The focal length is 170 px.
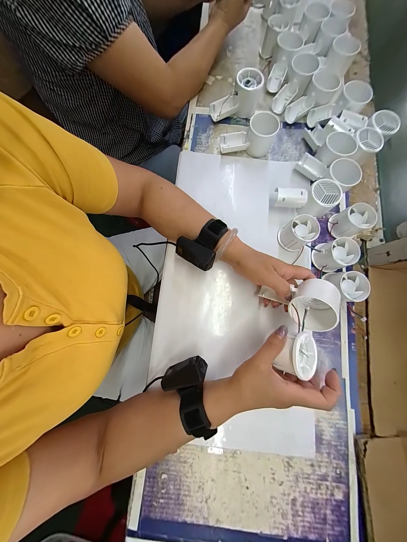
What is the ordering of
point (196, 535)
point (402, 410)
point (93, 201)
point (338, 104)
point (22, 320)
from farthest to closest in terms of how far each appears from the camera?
point (338, 104) > point (402, 410) > point (196, 535) > point (93, 201) > point (22, 320)

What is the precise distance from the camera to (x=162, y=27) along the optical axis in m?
0.52

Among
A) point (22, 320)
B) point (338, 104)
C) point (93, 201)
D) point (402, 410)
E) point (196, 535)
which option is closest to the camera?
point (22, 320)

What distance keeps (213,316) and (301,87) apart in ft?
1.75

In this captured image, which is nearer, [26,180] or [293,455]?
[26,180]

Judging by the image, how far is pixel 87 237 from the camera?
0.21 metres

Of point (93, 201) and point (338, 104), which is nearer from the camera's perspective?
point (93, 201)

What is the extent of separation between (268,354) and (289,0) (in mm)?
813

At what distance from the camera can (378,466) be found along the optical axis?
0.884 feet

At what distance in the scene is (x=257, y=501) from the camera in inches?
10.67

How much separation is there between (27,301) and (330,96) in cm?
62.7

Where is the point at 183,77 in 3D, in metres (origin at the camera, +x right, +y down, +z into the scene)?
(-0.040, -0.392, 0.345)

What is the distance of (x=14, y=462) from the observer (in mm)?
166

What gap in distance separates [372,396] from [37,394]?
48.6 cm

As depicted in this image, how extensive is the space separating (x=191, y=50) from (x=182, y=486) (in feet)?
2.71

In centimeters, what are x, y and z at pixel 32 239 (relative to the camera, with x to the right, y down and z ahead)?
(-16.1, -3.0, 16.2)

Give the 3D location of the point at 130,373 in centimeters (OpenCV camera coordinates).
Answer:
(-17.3, 24.5, 40.8)

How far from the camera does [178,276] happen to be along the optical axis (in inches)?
13.24

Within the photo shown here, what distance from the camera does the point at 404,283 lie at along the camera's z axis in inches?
13.20

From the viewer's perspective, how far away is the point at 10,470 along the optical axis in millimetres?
159

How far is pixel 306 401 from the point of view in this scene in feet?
0.67

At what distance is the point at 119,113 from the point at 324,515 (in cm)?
91.7

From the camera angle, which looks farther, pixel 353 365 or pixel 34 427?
pixel 353 365
